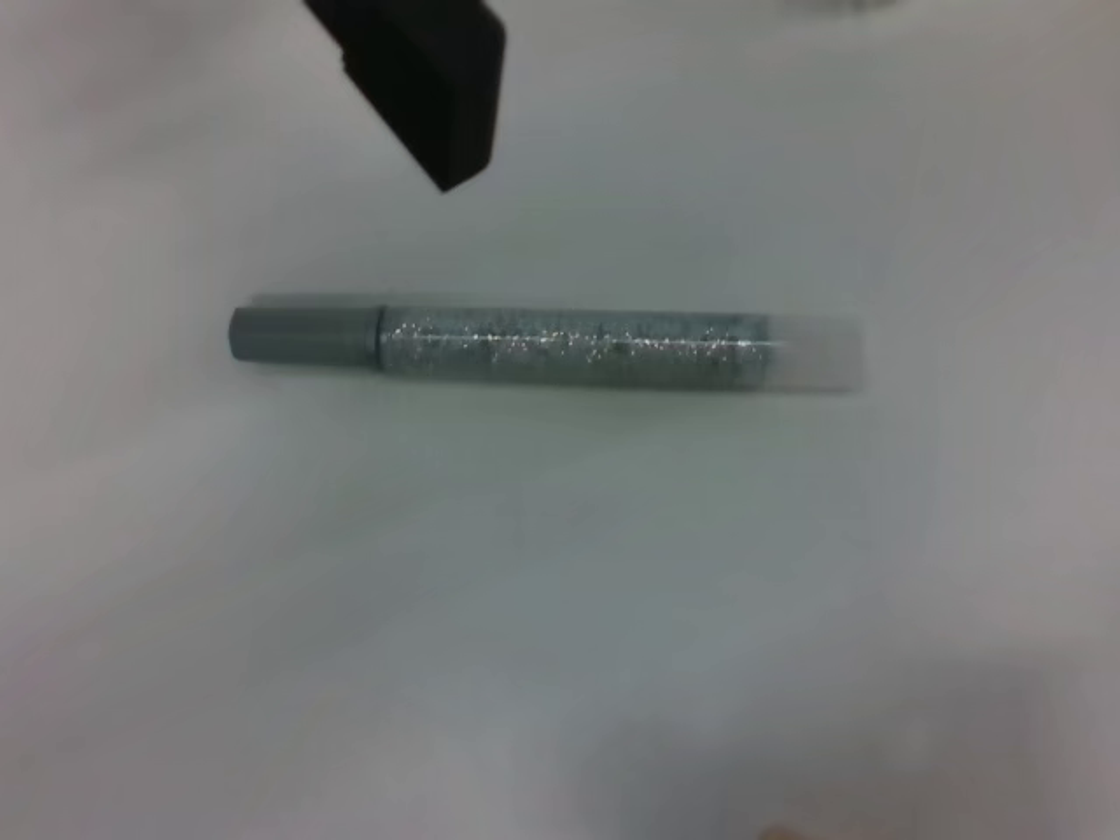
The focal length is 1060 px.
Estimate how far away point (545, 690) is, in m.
0.208
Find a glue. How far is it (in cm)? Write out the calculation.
Pixel: (543, 345)
Endpoints: (231, 340), (857, 355)
Apparent span = sqrt((857 - 231)**2 + (355 - 340)**2) = 626 px
Real span ~ 13.4 cm
Depth = focal length * real span / apparent span = 1060 * 13.4 / 626 = 22.7 cm
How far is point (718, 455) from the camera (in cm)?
21.9
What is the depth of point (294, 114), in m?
0.255
